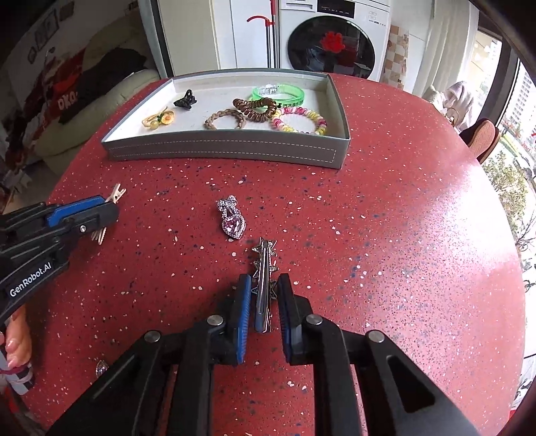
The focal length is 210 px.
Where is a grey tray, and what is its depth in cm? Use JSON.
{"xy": [220, 149], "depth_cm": 18.9}
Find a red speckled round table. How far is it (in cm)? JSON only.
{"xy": [401, 235], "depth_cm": 14.8}
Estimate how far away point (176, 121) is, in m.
0.25
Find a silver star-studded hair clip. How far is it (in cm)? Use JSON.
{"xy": [264, 277], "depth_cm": 12.5}
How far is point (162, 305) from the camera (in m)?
0.13
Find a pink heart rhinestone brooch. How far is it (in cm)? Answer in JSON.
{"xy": [232, 219], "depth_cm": 15.3}
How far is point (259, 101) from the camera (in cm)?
22.9
